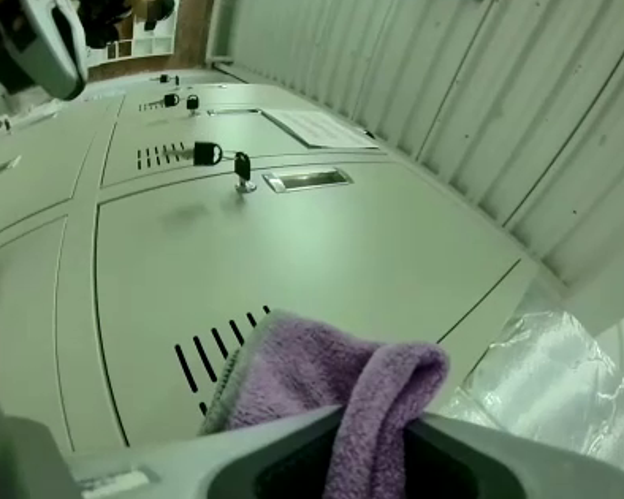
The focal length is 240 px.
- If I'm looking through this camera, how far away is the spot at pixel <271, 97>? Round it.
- 61 cm
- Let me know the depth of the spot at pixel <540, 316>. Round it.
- 26 cm
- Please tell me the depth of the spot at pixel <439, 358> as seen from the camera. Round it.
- 9 cm
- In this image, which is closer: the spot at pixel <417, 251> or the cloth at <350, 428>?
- The cloth at <350, 428>
